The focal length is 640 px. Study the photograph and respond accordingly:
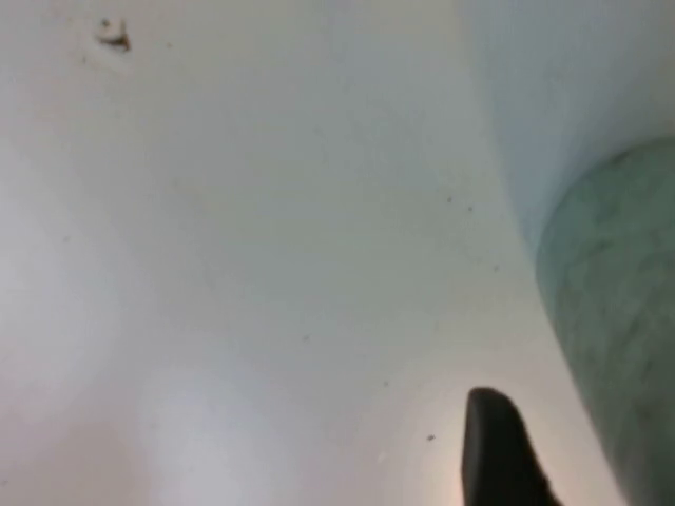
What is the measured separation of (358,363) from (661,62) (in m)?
0.110

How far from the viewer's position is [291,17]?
134mm

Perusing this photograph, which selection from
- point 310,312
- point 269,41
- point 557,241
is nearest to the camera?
point 269,41

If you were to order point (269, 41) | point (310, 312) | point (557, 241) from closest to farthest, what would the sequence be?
point (269, 41) → point (557, 241) → point (310, 312)

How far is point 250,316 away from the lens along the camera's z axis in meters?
0.177

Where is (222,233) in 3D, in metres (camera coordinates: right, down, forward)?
(-0.029, -0.008, 0.161)

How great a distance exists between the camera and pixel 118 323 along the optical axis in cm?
17.4

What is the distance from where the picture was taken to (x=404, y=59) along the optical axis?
141 millimetres

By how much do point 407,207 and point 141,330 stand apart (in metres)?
0.080

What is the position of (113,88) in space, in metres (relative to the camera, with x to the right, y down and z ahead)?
(-0.048, -0.039, 0.139)

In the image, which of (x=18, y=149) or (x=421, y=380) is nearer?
(x=18, y=149)

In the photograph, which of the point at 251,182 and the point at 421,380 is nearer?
the point at 251,182

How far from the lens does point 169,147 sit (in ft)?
0.484

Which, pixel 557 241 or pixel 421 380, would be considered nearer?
pixel 557 241

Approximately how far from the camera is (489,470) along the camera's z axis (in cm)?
8.9

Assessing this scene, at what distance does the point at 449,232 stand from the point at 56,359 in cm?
11.4

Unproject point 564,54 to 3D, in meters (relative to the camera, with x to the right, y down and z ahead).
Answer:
(0.051, -0.047, 0.144)

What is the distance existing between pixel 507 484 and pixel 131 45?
0.362ft

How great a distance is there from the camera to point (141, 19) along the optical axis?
0.431ft

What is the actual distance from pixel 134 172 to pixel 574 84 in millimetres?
104

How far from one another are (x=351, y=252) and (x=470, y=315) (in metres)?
0.042

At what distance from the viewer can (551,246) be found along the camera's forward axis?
16.1cm

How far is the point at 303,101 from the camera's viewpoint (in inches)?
5.68
